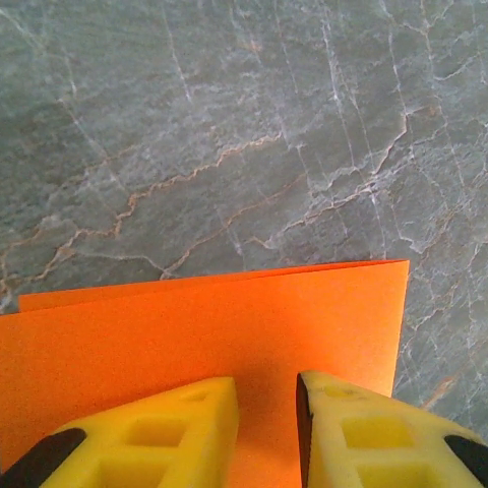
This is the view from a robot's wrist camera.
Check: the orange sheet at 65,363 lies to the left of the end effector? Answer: yep
